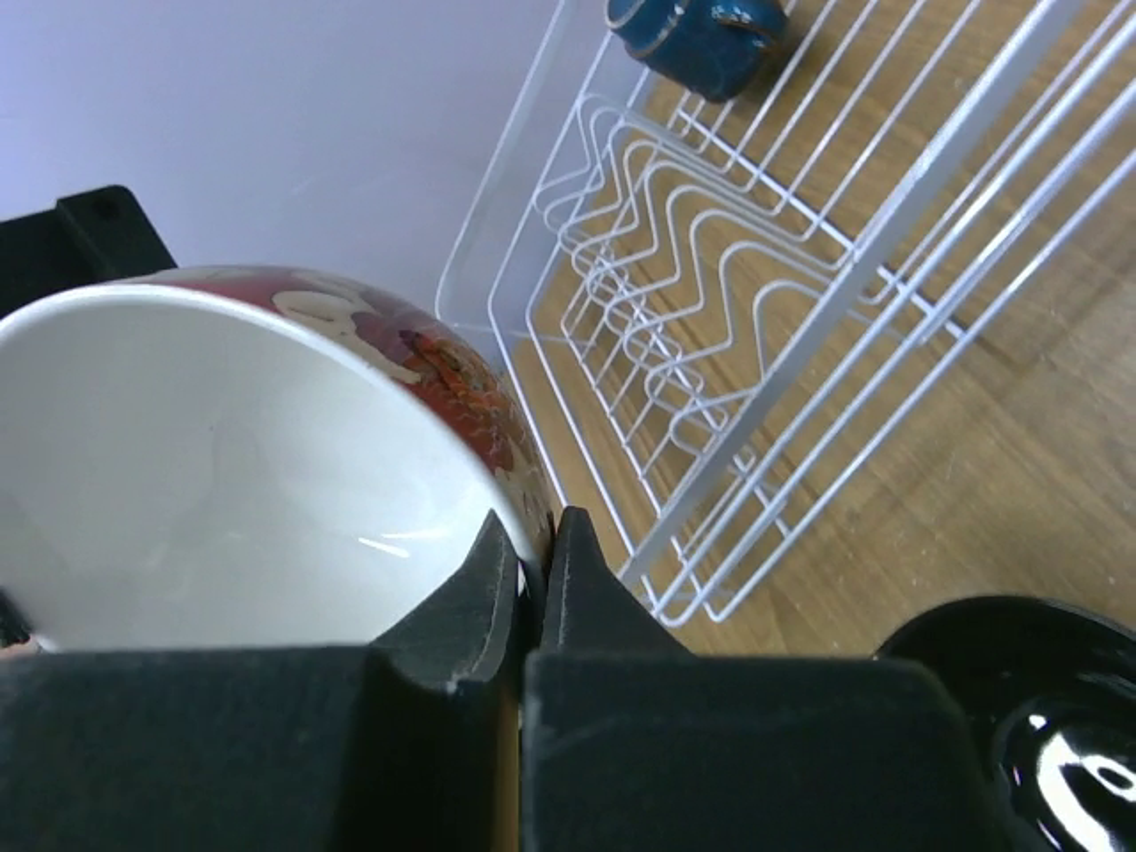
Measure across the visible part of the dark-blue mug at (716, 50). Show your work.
Actual size ≈ 7.8 cm
Endpoints: (629, 50), (774, 50)
Size in pixels = 774 - 629 = 145 px
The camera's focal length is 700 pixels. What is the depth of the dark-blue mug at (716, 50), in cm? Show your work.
Depth = focal length · actual size / size in pixels = 700 · 7.8 / 145 = 37.7 cm
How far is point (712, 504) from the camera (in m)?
0.39
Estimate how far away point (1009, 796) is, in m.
0.23
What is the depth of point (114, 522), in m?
0.15
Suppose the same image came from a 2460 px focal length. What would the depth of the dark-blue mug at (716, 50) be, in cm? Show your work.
Depth = focal length · actual size / size in pixels = 2460 · 7.8 / 145 = 132.3 cm
